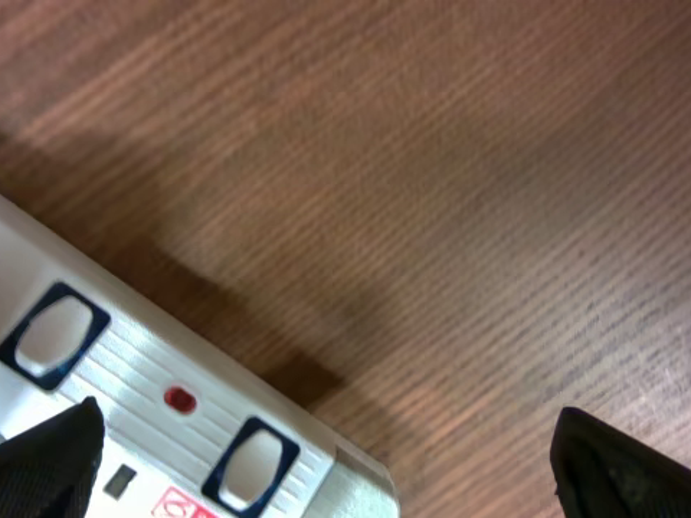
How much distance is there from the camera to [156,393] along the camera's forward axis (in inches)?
4.21

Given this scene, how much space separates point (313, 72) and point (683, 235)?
0.377 feet

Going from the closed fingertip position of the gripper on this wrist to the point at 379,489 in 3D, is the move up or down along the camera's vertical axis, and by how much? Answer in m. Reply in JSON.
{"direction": "down", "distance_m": 0.026}

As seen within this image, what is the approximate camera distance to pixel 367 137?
0.124 meters

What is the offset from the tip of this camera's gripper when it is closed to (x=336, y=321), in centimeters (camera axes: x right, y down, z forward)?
(0.1, -1.7, 3.4)

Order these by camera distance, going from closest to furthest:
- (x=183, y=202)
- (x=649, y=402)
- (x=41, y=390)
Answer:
1. (x=41, y=390)
2. (x=183, y=202)
3. (x=649, y=402)

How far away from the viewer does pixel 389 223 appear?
128 millimetres

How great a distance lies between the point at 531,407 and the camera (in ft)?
0.452

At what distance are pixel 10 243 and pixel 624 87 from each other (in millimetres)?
161

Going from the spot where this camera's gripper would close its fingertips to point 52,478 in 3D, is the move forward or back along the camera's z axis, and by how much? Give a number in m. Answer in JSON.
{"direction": "back", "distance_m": 0.018}

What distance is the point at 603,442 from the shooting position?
80mm

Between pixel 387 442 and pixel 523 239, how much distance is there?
0.227 feet

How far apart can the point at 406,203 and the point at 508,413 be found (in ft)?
0.224

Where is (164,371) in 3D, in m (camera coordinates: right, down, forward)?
(-0.043, 0.027, 0.108)

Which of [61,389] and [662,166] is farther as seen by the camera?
[662,166]

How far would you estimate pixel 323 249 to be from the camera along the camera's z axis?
12.6cm

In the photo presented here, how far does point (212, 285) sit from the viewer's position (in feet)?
0.408

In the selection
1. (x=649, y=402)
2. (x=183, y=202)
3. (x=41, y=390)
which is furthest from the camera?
(x=649, y=402)

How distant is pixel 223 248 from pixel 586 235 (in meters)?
0.101

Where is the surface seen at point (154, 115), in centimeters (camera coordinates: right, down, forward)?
(-4.9, -3.7, 11.9)

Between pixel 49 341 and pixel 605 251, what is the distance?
5.73 inches

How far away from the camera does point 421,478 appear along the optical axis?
13.6 cm

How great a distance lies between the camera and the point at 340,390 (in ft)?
0.430

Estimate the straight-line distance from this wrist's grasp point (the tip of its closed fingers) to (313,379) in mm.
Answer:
35

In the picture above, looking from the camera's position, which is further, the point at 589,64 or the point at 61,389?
the point at 589,64

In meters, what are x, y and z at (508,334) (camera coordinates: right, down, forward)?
(0.046, 0.022, 0.135)
